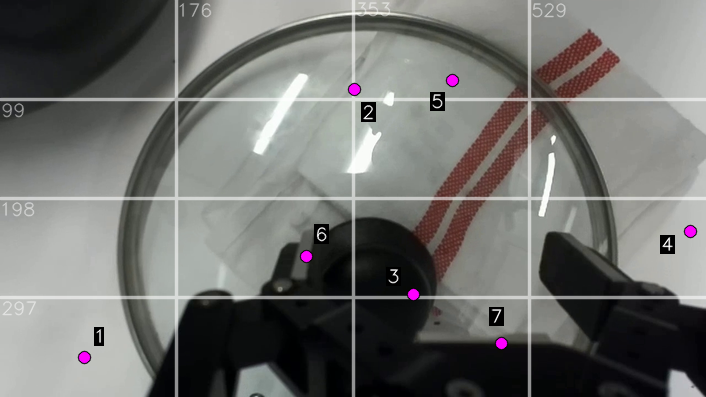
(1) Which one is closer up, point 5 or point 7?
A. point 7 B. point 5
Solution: A
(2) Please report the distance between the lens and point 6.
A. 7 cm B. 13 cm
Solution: B
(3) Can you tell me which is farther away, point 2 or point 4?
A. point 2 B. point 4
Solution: B
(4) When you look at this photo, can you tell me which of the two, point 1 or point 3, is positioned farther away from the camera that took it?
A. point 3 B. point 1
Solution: B
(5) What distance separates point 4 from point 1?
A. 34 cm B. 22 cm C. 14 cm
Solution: A
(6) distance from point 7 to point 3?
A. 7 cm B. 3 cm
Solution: A
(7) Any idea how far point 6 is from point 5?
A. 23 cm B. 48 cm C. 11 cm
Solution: C
